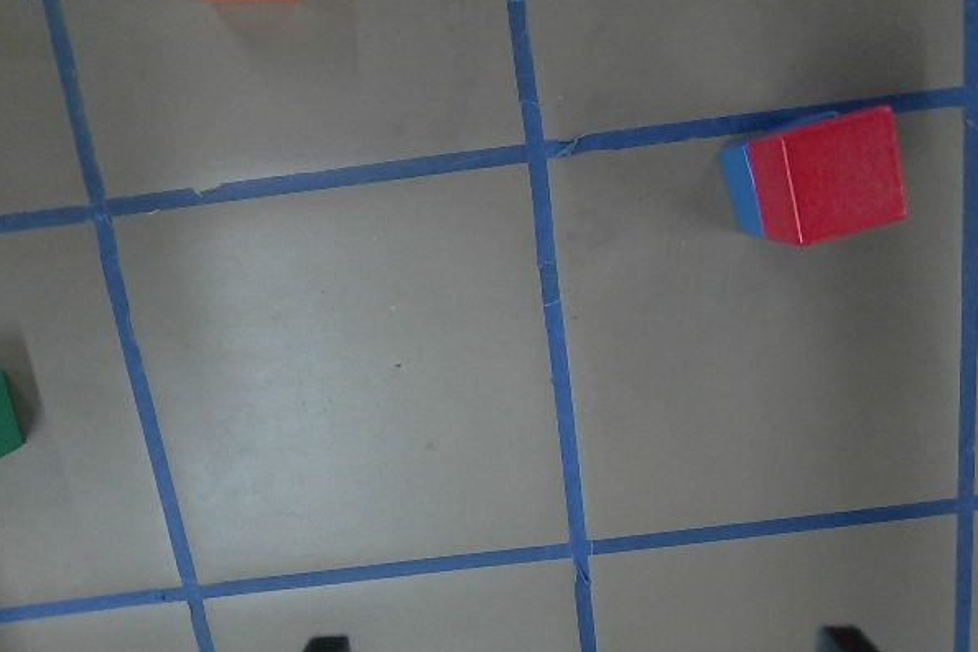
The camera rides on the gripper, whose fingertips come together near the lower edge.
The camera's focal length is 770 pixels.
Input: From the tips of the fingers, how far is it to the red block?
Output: 0.248 meters
